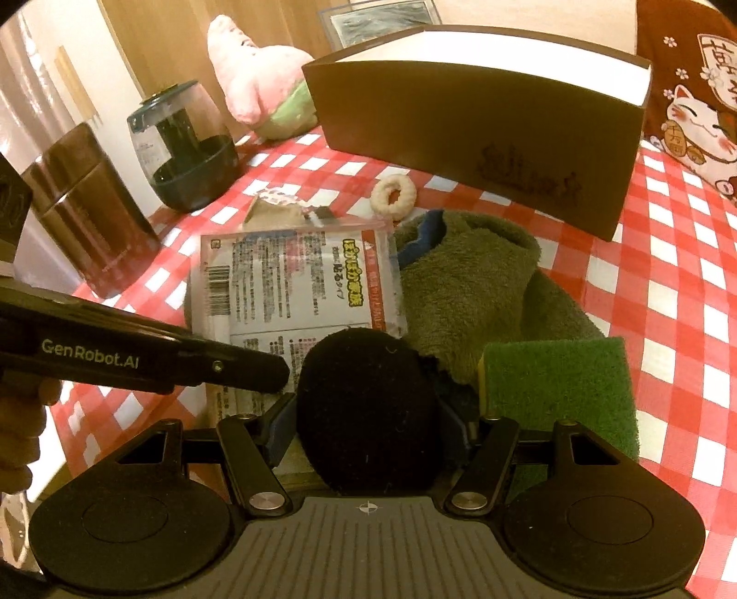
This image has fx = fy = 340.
Give the depth of point x=570, y=309 relative to the camera.
16.9 cm
Now determine: the brown box at pixel x=479, y=120 or the squishy round black puff at pixel x=366, y=406, which is farther from the camera?
The brown box
Check whether point x=406, y=407 lies at a greater depth than the printed packet at pixel x=295, y=281. (yes/no)
No
At what distance from the camera does point x=451, y=44 appear?
37.9 cm
point x=219, y=217 further from lens than point x=624, y=484
(yes/no)
Yes
